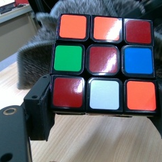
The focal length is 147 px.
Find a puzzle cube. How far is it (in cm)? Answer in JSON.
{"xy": [105, 62], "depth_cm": 9.0}
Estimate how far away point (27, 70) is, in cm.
15.5
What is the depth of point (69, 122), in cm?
26.0
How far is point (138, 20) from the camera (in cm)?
9.3
